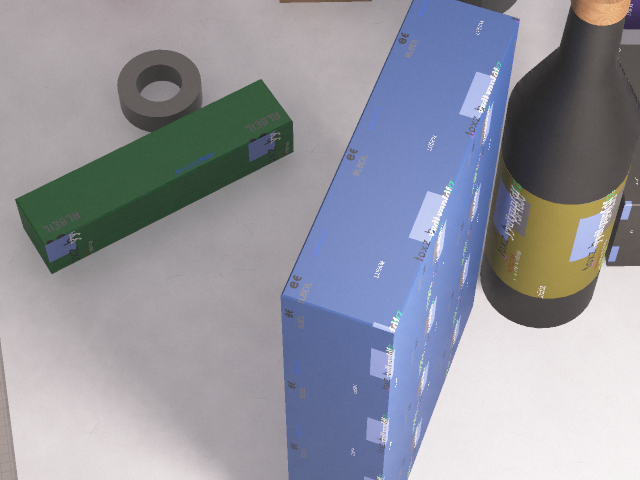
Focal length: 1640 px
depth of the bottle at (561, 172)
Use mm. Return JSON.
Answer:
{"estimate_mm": 912}
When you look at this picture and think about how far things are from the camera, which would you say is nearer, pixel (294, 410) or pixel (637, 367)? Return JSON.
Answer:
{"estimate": "pixel (294, 410)"}
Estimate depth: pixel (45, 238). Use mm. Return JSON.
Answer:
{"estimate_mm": 1058}
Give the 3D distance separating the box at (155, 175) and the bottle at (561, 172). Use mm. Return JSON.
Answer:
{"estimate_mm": 297}
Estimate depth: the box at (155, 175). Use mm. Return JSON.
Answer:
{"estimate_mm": 1083}
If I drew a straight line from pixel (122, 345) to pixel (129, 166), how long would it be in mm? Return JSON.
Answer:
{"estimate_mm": 120}
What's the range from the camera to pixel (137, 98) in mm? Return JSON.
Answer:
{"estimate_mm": 1139}
